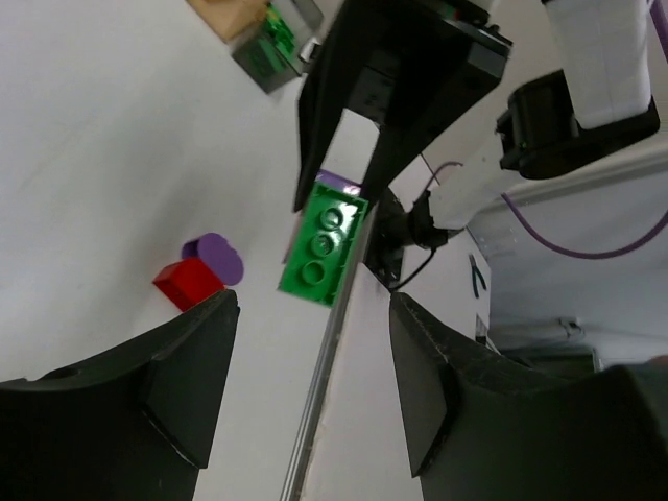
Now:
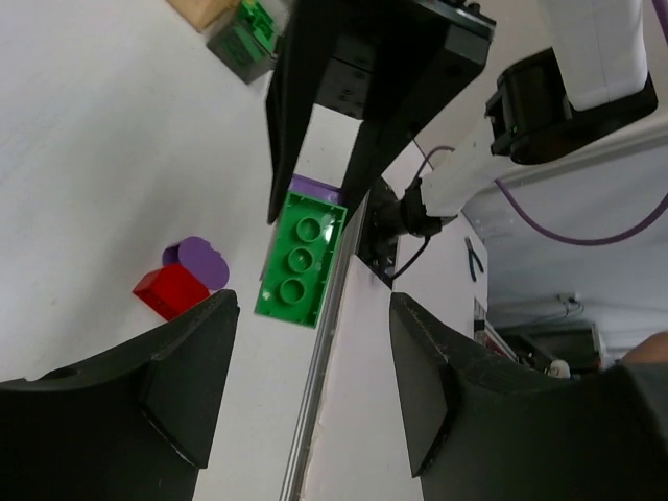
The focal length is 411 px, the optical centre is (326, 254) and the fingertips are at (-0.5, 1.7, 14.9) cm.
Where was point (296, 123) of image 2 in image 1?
[328, 122]
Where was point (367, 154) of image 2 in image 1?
[389, 155]
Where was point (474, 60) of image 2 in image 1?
[492, 73]
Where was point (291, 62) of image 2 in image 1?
[331, 64]
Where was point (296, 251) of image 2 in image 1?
[320, 236]
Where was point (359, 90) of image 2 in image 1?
[384, 96]
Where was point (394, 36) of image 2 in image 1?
[418, 47]
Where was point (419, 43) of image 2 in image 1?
[442, 54]
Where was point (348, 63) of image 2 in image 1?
[377, 70]
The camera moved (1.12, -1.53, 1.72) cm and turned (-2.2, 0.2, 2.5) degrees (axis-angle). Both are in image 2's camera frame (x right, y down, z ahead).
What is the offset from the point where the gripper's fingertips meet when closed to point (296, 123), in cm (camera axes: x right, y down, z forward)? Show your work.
Match in image 1: (328, 122)
Lens distortion: small
Corrected for the turn = (328, 122) rotated by (2.2, -0.2, -2.5) degrees = (320, 104)
Parallax in x = 320 − 296 = 24 px
Pixels from centre = 320 − 326 = -6 px
Depth = (focal length × move right − pixels from centre × move ahead) / parallax = (411 × 1.12 − (-6) × 1.72) / 24 = (460.32 − (-10.32)) / 24 = 470.64 / 24 = 19.6 cm
Right of the camera = (x − centre x) × depth / focal length = (296 − 326) × 19.6 / 411 = -1.4 cm
Down from the camera = (y − centre y) × depth / focal length = (123 − 254) × 19.6 / 411 = -6.2 cm
From the fingertips = (right, down, depth) − fingertips = (-1.4, -6.2, 19.6) − (-0.5, 1.7, 14.9) = (-0.9, -7.9, 4.7) cm
Would closing now pinch that exact spot? no
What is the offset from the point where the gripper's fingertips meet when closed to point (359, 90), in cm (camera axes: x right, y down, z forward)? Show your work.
Match in image 1: (384, 96)
Lens distortion: small
Corrected for the turn = (384, 96) rotated by (2.2, -0.2, -2.5) degrees = (376, 75)
Parallax in x = 376 − 359 = 17 px
Pixels from centre = 376 − 326 = 50 px
Depth = (focal length × move right − pixels from centre × move ahead) / parallax = (411 × 1.12 − 50 × 1.72) / 17 = (460.32 − 86) / 17 = 374.32 / 17 = 22.0 cm
Right of the camera = (x − centre x) × depth / focal length = (359 − 326) × 22.0 / 411 = 1.8 cm
Down from the camera = (y − centre y) × depth / focal length = (90 − 254) × 22.0 / 411 = -8.8 cm
From the fingertips = (right, down, depth) − fingertips = (1.8, -8.8, 22.0) − (-0.5, 1.7, 14.9) = (2.3, -10.5, 7.1) cm
Would closing now pinch that exact spot? no
